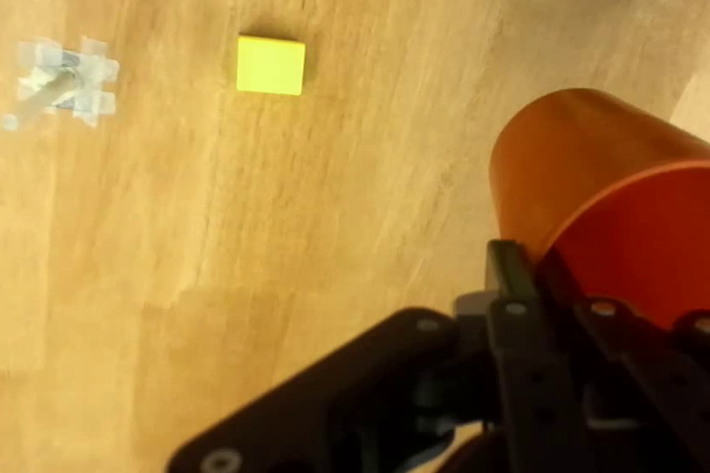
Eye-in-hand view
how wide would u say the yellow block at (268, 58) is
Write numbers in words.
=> Thirty-three millimetres
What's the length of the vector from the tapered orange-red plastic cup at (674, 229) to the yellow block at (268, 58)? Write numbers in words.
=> Two hundred twenty millimetres
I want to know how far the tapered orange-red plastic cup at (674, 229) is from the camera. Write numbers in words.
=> Two hundred six millimetres
